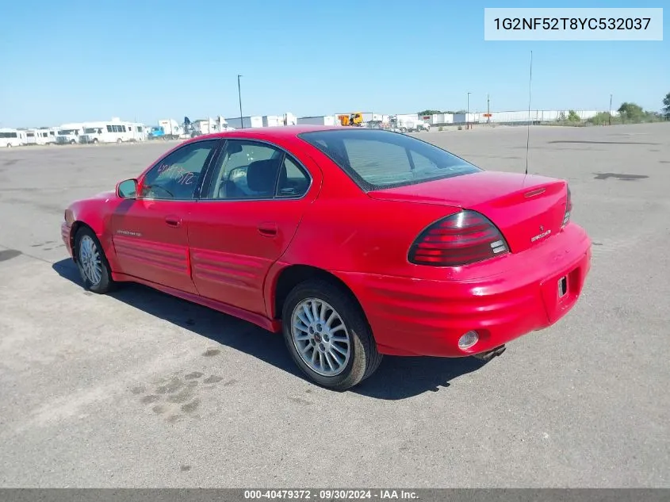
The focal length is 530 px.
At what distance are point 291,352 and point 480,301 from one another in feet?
4.60

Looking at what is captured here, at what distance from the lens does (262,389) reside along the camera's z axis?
3342 millimetres

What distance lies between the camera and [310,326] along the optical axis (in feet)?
11.0

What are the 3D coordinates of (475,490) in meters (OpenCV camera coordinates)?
(0.63, 1.07, 2.38)

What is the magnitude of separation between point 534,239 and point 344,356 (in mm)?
1293

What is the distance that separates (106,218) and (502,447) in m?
3.87

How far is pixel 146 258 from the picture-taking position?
4.44 meters

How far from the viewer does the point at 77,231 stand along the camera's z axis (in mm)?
5422

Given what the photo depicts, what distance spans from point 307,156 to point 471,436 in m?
1.89

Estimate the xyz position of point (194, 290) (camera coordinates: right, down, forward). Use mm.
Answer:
(-1079, 305, 4102)

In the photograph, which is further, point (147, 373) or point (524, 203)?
point (147, 373)

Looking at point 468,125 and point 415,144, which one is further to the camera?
point 468,125

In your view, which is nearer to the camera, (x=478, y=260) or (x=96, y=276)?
(x=478, y=260)

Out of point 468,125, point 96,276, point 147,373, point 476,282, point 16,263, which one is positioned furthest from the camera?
point 468,125

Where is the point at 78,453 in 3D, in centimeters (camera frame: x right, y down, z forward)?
(-132, 104, 275)

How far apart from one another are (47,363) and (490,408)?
3.06 metres

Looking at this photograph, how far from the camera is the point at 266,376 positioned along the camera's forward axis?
3.52 m

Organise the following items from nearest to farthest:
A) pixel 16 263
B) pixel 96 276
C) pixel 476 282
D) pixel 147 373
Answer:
pixel 476 282 < pixel 147 373 < pixel 96 276 < pixel 16 263

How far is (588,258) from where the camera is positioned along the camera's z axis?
3463 mm

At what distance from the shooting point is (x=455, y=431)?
282 cm

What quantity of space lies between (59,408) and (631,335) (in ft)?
12.7

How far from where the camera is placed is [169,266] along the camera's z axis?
4.21m

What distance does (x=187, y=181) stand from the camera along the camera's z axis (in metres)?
4.16
